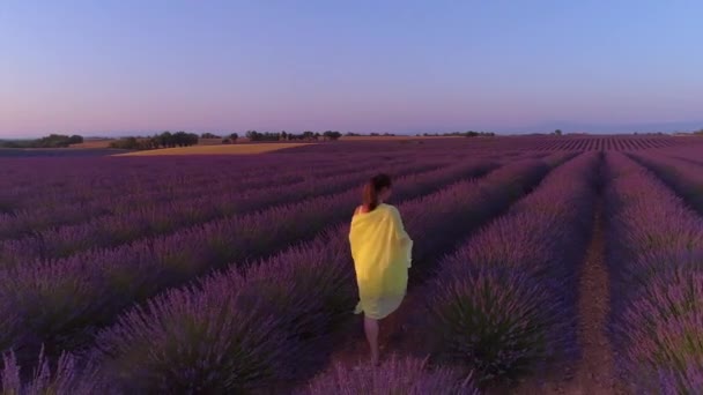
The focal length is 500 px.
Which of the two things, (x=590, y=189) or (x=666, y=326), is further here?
(x=590, y=189)

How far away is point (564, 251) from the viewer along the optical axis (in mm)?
5449

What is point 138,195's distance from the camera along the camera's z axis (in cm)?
995

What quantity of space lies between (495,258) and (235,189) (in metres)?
7.99

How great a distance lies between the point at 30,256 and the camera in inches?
186

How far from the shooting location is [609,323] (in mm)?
3686

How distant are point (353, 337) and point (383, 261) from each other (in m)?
1.01

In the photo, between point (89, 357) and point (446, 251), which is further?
point (446, 251)

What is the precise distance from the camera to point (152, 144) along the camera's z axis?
78375mm

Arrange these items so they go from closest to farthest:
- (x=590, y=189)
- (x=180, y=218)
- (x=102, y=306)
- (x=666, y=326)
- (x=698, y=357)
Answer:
(x=698, y=357) < (x=666, y=326) < (x=102, y=306) < (x=180, y=218) < (x=590, y=189)

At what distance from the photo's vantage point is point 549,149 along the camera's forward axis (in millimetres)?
40344

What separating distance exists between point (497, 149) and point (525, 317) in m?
37.4

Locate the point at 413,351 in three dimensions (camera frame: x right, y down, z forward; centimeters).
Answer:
(45, 111, 359)

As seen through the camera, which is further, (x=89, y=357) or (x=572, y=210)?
(x=572, y=210)

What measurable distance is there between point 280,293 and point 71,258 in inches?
76.9

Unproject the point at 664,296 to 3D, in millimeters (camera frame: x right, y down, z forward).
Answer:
(2135, 675, 3402)

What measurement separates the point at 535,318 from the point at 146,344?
8.03ft

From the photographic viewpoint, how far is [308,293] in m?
3.76

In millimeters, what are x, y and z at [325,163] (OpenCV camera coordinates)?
(-1144, -1500, 21922)

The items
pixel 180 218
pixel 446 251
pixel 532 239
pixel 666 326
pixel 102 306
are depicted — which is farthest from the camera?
pixel 180 218

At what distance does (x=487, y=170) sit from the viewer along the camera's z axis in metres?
17.8

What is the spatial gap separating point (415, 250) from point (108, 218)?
4.25 meters

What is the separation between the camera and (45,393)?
201 centimetres
